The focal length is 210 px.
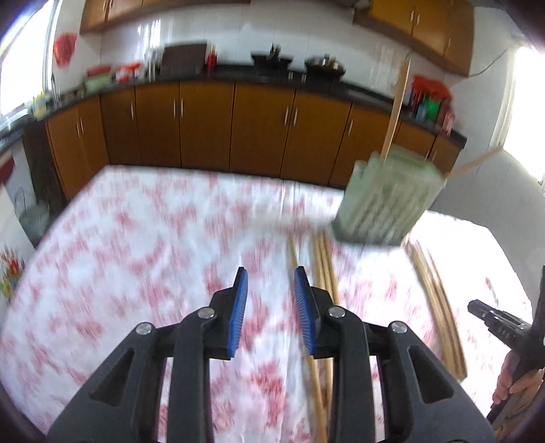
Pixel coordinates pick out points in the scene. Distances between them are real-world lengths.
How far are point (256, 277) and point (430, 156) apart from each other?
5.923 ft

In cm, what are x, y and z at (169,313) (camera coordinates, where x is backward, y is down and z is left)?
(-18.5, 9.5, 10.6)

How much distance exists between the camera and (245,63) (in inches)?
54.97

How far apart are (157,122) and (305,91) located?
1.039m

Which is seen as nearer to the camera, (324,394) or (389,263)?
(324,394)

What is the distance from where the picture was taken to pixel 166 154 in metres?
1.397

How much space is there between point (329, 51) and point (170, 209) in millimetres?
1872

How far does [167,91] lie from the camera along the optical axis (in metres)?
1.074

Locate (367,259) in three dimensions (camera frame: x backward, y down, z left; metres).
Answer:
(-0.286, 0.056, -0.144)

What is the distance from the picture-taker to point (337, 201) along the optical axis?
38.3 centimetres

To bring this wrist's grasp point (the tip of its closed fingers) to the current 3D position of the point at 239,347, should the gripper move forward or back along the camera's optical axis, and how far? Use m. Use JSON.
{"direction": "forward", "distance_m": 0.044}

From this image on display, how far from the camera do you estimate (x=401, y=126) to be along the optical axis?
118.8 centimetres

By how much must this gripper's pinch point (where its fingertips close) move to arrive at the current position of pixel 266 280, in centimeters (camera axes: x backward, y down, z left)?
(-10.7, 3.3, 0.6)

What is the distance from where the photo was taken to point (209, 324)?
0.070 meters

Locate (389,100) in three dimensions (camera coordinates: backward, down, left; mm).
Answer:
(-1511, -1162, -1121)

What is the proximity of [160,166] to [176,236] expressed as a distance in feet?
4.908

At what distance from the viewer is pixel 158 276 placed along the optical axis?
0.214 metres

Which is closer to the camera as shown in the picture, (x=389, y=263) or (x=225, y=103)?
(x=389, y=263)

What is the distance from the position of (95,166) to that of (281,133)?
1.519 m

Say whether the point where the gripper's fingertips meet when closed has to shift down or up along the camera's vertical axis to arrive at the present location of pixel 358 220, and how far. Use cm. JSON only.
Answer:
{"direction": "up", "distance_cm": 3.7}

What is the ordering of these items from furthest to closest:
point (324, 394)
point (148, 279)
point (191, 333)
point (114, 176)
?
point (114, 176) > point (148, 279) > point (324, 394) > point (191, 333)

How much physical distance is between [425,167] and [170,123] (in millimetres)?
1494

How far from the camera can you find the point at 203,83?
1.066 meters

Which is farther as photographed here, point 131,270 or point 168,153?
point 168,153

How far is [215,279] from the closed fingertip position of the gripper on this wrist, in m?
0.120

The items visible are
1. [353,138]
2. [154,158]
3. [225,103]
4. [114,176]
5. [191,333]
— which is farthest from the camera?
[154,158]

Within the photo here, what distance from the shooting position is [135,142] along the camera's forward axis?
1308 millimetres
